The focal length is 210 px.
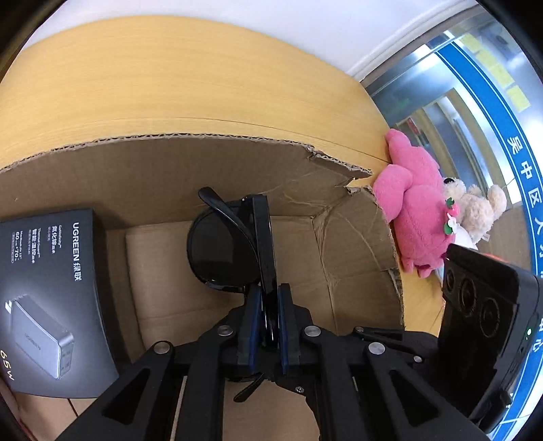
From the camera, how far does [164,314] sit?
12.3 centimetres

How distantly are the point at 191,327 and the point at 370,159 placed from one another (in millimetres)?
390

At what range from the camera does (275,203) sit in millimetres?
168

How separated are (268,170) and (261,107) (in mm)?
165

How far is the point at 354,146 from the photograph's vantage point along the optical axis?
1.079 feet

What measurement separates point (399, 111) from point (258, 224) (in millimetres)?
756

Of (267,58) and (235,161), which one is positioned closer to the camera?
(235,161)

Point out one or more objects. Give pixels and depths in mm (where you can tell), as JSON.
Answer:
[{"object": "black UGREEN charger box", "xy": [51, 299]}, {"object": "wooden table", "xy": [169, 75], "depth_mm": 179}, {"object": "pink plush", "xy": [413, 210], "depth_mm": 257}, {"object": "beige teddy", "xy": [475, 207]}, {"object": "open cardboard box", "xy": [189, 169]}]

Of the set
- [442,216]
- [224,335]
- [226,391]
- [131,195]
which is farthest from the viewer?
[442,216]

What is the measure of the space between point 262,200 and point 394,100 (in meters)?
0.770

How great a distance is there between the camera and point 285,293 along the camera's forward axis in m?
0.109

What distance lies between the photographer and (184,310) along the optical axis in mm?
130

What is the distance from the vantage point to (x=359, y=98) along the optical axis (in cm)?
46.2

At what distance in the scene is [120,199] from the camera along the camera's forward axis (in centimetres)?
10.0

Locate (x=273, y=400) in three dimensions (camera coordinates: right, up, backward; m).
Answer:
(0.001, -0.144, -0.140)

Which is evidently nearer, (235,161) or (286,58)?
(235,161)

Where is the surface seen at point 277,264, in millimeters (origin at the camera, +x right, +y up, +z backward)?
(5, -25, -178)

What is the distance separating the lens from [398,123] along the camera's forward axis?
55.9 centimetres
